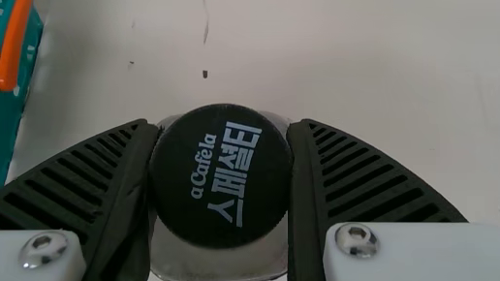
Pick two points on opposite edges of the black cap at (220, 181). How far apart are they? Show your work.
Real size: about 3.7 cm
Edge pixels: (220, 104), (220, 247)
Apparent size = 247 - 104 = 143 px
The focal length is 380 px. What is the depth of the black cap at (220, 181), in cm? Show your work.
Distance from the camera = focal length * real size / apparent size = 380 * 3.7 / 143 = 9.8 cm
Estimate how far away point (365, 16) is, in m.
0.33
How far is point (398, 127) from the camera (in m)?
0.30
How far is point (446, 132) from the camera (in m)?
0.30
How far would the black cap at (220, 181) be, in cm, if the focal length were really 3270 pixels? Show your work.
Distance from the camera = focal length * real size / apparent size = 3270 * 3.7 / 143 = 84.6 cm
